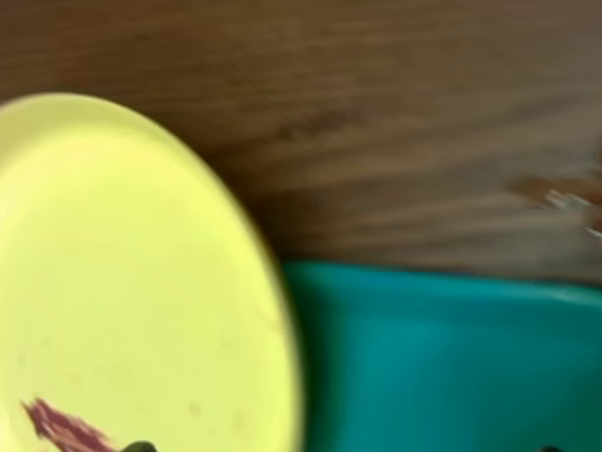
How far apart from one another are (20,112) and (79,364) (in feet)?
0.324

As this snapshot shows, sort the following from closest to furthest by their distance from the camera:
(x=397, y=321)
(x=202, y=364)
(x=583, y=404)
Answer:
1. (x=583, y=404)
2. (x=397, y=321)
3. (x=202, y=364)

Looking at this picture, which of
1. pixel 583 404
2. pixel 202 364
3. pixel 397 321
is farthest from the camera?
pixel 202 364

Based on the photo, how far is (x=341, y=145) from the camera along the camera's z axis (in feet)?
0.705

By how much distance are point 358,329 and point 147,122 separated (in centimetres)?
9.2

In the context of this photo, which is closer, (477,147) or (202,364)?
(477,147)

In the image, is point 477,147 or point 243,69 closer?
point 477,147

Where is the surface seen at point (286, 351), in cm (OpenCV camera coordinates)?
(-0.4, 3.5, 17.9)

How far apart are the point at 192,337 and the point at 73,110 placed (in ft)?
0.286

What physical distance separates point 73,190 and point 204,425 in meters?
0.099

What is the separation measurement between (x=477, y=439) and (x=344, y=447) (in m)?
0.044

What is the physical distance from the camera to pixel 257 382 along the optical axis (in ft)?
0.691

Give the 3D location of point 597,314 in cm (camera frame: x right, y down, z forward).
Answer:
(8.0, 2.4, 16.6)

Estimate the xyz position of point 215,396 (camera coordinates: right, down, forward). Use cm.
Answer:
(-2.9, 5.9, 22.1)

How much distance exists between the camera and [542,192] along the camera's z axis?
18.3cm

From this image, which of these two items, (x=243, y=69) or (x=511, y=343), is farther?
(x=243, y=69)

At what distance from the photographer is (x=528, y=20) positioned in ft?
0.618

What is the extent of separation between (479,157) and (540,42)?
3.8 centimetres

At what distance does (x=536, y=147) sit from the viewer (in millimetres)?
185

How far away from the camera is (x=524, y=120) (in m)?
0.187

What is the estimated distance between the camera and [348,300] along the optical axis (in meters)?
0.206

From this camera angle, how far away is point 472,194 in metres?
0.193

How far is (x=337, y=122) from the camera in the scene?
0.216 metres
